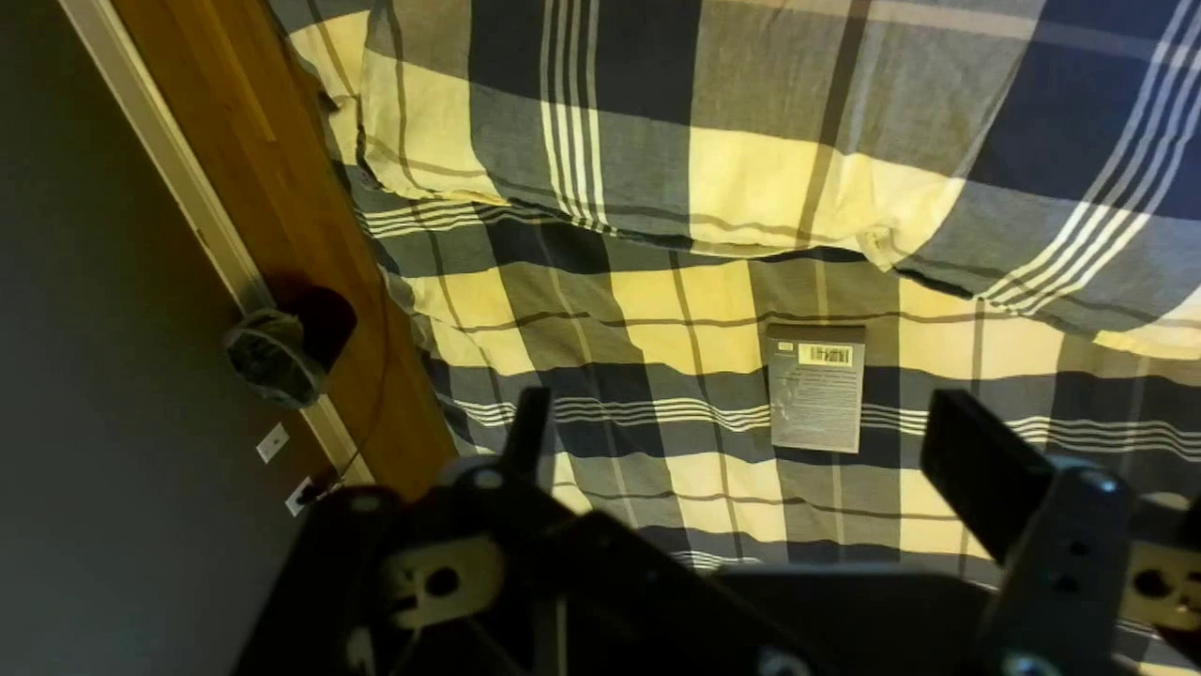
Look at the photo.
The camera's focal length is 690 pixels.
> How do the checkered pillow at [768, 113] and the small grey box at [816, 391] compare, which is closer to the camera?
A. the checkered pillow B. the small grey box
A
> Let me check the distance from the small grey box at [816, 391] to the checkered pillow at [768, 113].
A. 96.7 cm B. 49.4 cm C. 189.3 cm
B
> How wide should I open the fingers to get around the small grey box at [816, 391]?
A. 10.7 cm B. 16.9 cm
A
